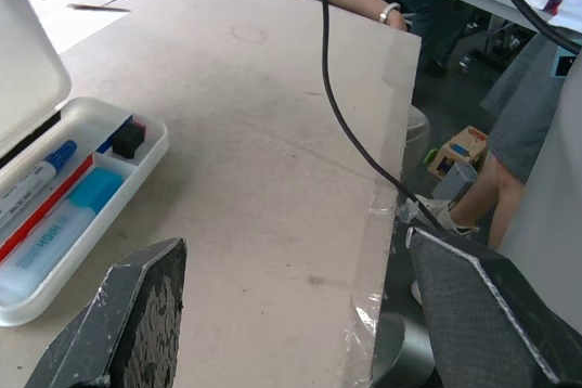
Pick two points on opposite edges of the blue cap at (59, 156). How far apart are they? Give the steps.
Physical size ≈ 2.4 cm
Opposite edges: (52, 164), (74, 142)
Size in pixels = √((74 - 52)² + (164 - 142)²) = 31 px
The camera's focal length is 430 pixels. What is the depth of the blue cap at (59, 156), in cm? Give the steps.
Depth = focal length × physical size / size in pixels = 430 × 2.4 / 31 = 33.3 cm
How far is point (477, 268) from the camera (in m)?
0.074
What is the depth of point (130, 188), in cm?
30.2
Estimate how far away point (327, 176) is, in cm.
37.4
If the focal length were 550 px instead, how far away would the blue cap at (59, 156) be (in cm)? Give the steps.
Depth = focal length × physical size / size in pixels = 550 × 2.4 / 31 = 42.6 cm
